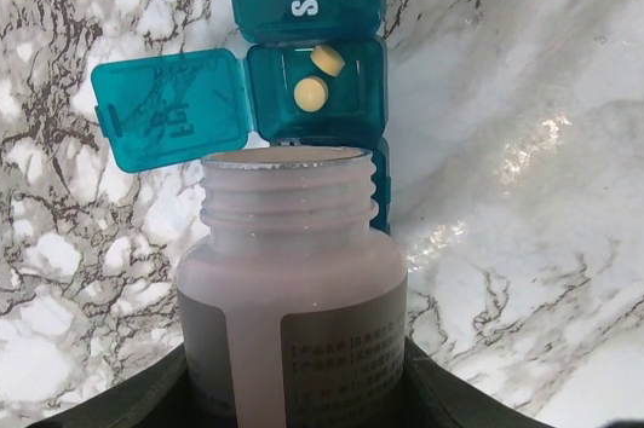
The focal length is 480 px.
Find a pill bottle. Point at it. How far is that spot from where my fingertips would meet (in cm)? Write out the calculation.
Where the fingertips would meet: pixel (304, 338), depth ≈ 14.9 cm
Pill bottle: pixel (293, 288), depth ≈ 8.3 cm
Ahead = object depth - fingertip depth = 8.3 - 14.9 = -6.6 cm
Right of the fingertips ≈ 0.1 cm
Down from the fingertips ≈ -1.7 cm
Distance = sqrt(ahead^2 + right^2 + down^2) = sqrt((-6.6)^2 + 0.1^2 + (-1.7)^2) = 6.8 cm
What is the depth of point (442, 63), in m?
0.142
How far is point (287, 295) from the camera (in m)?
0.083
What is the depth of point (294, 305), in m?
0.083
